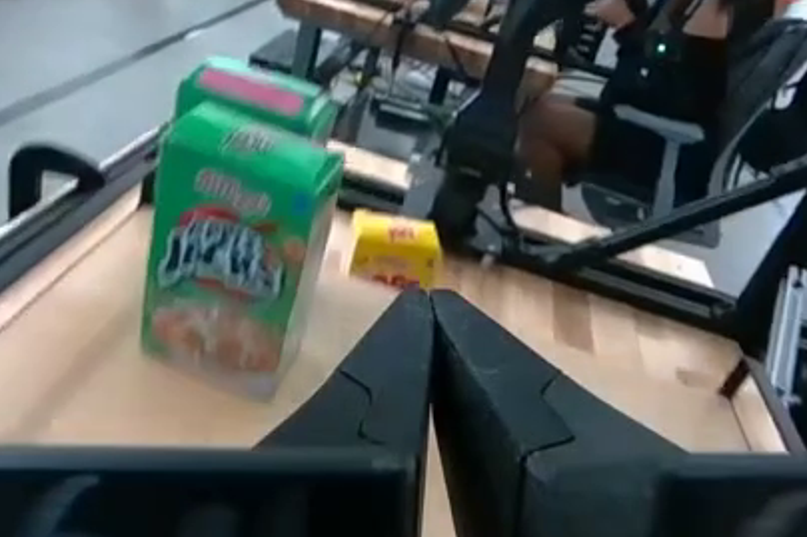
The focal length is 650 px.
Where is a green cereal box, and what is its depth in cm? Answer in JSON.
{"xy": [248, 176], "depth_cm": 27.2}
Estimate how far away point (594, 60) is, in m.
1.952
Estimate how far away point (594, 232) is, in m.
0.867
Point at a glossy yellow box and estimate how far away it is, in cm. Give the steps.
Pixel: (396, 256)
Opposite edges: (354, 243), (440, 259)
Span in pixels = √((440 - 354)² + (259 - 243)²) = 87 px
True span ≈ 7.2 cm
Distance from the camera = focal length · true span / span in pixels = 650 · 7.2 / 87 = 53.8 cm
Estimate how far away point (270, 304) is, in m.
0.294
